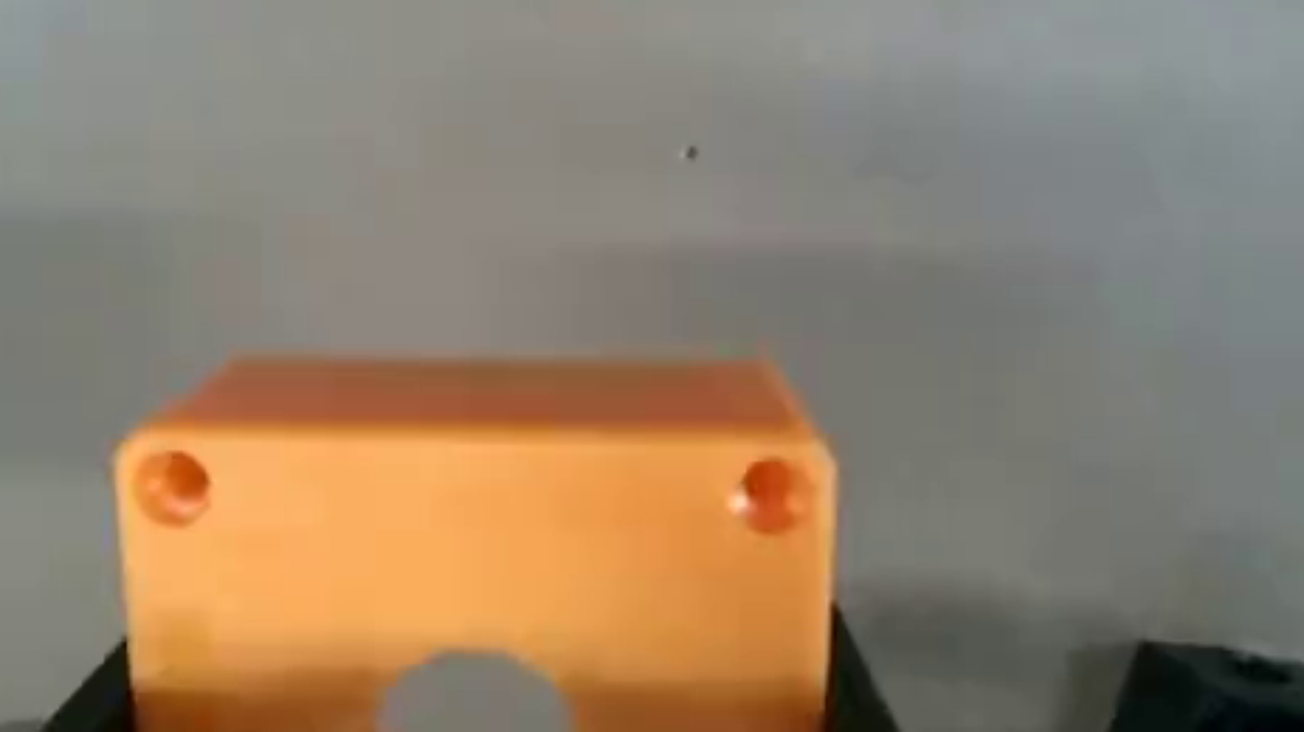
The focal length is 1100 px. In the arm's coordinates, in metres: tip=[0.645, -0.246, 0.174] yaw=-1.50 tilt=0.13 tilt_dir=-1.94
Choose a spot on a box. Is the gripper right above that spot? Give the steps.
Box: pixel (474, 527)
Where the gripper would land: (501, 628)
Gap right in the image ≈ -0.004 m
Gap up in the image ≈ 0.031 m
Image right, in the arm's axes = (cos(yaw), sin(yaw)) = (cos(-1.50), sin(-1.50)) = (0.071, -0.997)
Image up, in the arm's axes = (-sin(yaw), cos(yaw)) = (0.997, 0.071)
Move = gap right × image right + gap up × image up = -0.004 × (0.071, -0.997) + 0.031 × (0.997, 0.071) = (0.031, 0.006) m
New position = tip + move = (0.645, -0.246) + (0.031, 0.006) = (0.676, -0.240) m
Length of the move = √(0.031² + 0.006²) = 0.032 m
Lined up (within 0.02 m)? 0.032 ≥ 0.02, so no
